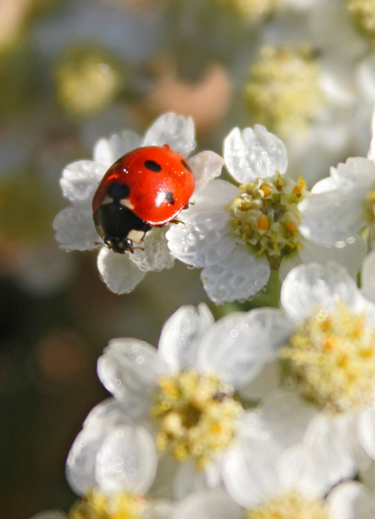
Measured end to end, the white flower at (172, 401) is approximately 1.3 cm.
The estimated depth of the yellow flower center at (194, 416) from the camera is 6.0 cm.
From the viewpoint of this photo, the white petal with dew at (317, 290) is 6.0 cm away.
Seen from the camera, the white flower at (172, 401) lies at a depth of 5.9 cm.
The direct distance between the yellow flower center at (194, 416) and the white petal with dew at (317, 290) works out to 0.9 cm.
